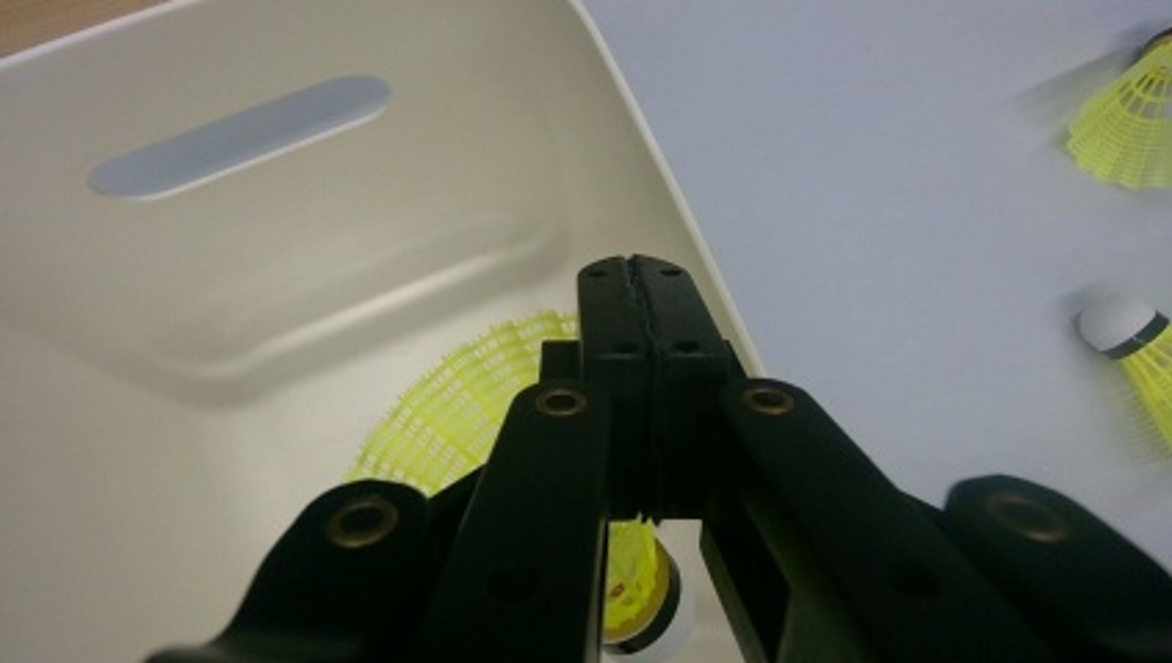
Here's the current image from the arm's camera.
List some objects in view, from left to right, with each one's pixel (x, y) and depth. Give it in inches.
- white plastic bin: [183, 374], 9.5 in
- yellow shuttlecock: [1129, 330], 10.3 in

